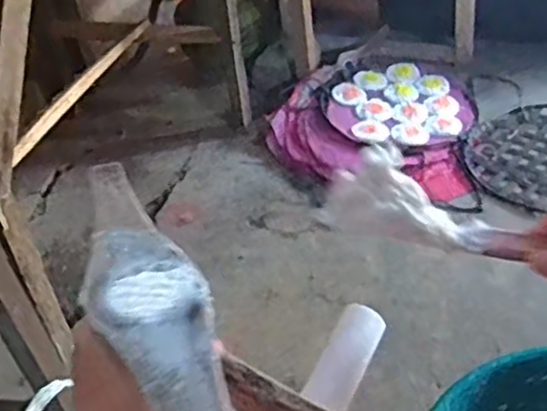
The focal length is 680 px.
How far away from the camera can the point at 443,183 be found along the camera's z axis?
1431 millimetres

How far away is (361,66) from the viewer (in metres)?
1.754

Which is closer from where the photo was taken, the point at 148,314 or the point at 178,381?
the point at 178,381

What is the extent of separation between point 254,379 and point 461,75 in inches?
58.27

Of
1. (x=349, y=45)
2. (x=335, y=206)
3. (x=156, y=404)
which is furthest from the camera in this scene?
(x=349, y=45)

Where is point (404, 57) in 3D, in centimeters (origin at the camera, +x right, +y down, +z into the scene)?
(34.8, -39.1, 180.8)

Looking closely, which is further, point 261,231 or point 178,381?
point 261,231

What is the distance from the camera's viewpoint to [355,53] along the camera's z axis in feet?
5.990

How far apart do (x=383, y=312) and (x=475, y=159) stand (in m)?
0.489

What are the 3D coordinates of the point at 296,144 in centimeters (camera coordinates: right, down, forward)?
(5.2, -13.8, 154.9)

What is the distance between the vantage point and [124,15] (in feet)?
6.756

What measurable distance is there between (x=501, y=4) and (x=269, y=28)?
0.629 metres

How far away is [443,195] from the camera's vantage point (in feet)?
4.643

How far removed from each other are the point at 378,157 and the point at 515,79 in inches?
56.64

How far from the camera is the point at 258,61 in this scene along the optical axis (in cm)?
180.2

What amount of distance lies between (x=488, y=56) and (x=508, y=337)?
872 millimetres

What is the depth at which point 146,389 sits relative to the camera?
312 millimetres

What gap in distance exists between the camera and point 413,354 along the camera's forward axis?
1085 millimetres

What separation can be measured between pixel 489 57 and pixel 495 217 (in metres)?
0.572

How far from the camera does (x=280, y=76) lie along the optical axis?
1.772 metres

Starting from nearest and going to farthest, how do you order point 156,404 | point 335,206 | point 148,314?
point 156,404 → point 148,314 → point 335,206

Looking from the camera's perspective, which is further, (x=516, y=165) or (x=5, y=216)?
(x=516, y=165)

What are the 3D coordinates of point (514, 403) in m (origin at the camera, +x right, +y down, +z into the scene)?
(0.318, 0.262, 0.884)
